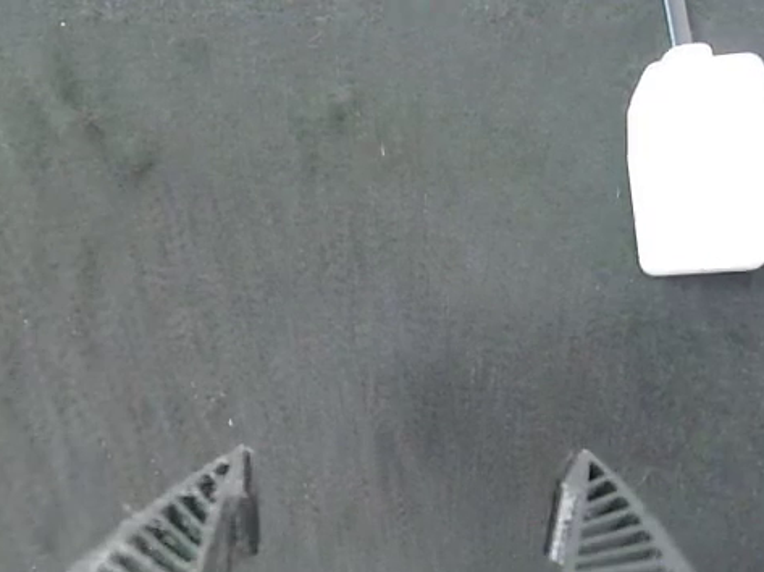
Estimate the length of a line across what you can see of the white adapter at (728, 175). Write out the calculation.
Actual span: about 4.9 cm
Edge pixels: (728, 55), (728, 270)
Apparent span = 270 - 55 = 215 px
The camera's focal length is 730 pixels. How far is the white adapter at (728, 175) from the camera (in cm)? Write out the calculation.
Depth = focal length * actual span / apparent span = 730 * 4.9 / 215 = 16.6 cm
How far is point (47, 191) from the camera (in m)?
0.209
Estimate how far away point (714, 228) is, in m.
0.169
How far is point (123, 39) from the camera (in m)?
0.220
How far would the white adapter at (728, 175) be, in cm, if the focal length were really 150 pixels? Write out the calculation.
Depth = focal length * actual span / apparent span = 150 * 4.9 / 215 = 3.4 cm
